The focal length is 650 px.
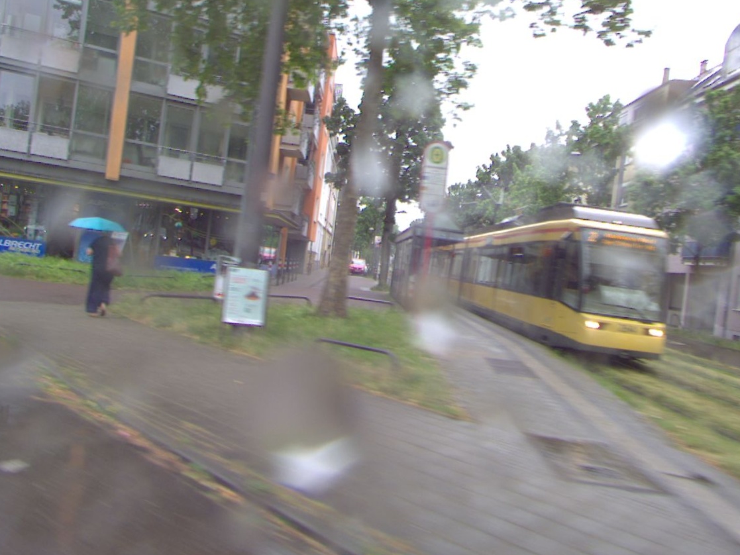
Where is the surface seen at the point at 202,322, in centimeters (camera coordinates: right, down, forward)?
(-288, 73, 1137)

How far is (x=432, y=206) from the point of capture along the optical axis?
42.4ft

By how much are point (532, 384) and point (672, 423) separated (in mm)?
2021

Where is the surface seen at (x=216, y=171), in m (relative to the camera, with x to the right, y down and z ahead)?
(-5.52, -3.67, 23.61)

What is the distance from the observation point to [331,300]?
516 inches

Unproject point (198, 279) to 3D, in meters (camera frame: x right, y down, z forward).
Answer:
(-5.55, 0.05, 21.36)

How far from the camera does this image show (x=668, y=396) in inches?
405

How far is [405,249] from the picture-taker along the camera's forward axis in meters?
23.1

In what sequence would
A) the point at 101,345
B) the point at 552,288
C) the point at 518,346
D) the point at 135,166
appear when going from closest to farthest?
the point at 101,345, the point at 518,346, the point at 552,288, the point at 135,166

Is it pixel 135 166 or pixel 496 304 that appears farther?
pixel 135 166

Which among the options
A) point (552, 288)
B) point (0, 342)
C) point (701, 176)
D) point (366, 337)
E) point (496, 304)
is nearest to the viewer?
point (0, 342)

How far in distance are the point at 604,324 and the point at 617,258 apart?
1477 millimetres

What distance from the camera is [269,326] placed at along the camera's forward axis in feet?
37.3

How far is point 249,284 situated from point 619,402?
5.73m

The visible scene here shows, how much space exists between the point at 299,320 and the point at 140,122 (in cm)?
1348

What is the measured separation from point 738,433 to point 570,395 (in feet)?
6.75

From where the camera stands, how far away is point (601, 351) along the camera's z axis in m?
13.0

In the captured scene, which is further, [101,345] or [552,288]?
[552,288]

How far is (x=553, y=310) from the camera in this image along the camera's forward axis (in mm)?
14366

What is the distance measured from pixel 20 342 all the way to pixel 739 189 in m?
24.3

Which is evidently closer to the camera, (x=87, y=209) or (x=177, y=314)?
(x=177, y=314)

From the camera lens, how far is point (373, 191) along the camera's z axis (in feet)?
112

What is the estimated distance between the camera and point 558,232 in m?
14.6
